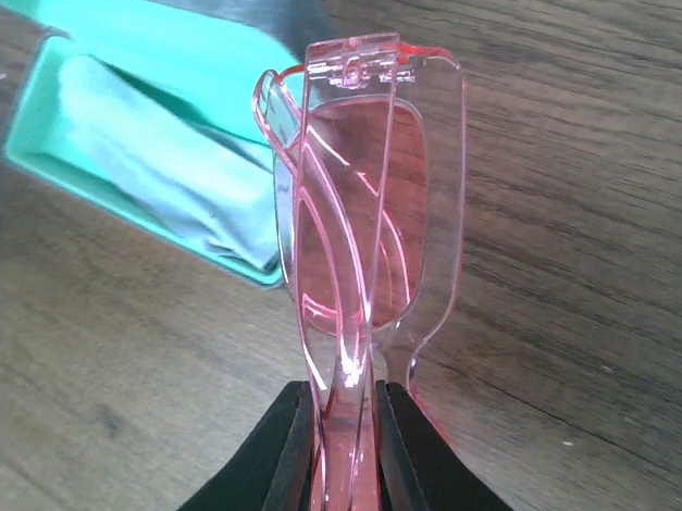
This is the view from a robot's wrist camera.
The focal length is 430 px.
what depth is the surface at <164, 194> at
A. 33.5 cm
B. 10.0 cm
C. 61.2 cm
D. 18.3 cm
D

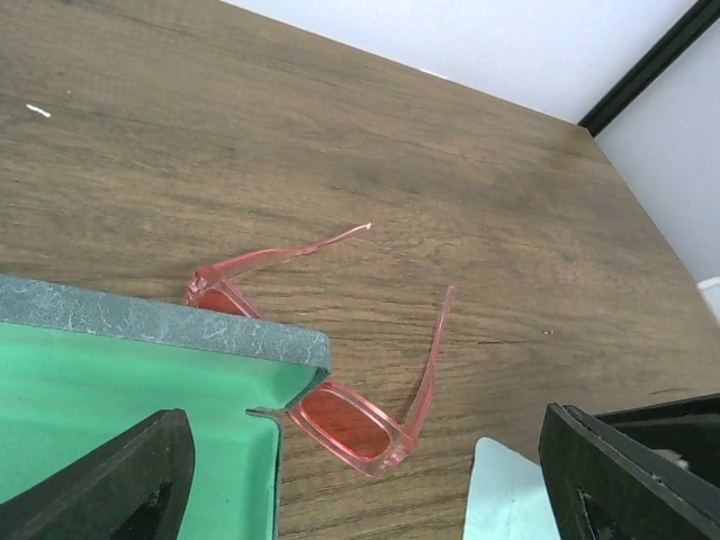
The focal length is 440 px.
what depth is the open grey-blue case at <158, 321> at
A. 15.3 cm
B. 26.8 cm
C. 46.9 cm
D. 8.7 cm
A

